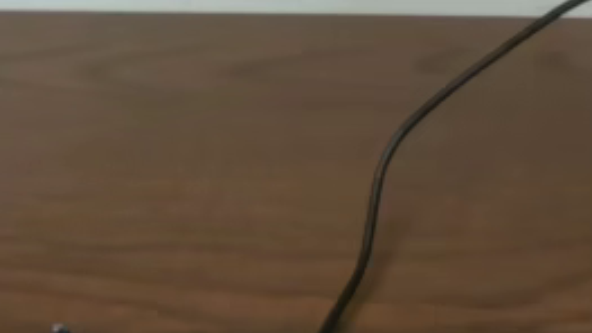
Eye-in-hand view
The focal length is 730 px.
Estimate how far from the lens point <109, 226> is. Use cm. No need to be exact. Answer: 40 cm.
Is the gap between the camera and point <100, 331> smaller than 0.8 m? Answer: Yes.
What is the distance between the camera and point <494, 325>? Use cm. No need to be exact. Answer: 32 cm.
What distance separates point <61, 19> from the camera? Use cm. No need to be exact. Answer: 64 cm.
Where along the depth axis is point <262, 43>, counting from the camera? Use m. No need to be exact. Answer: 0.57 m.
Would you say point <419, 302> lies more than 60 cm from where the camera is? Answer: No.
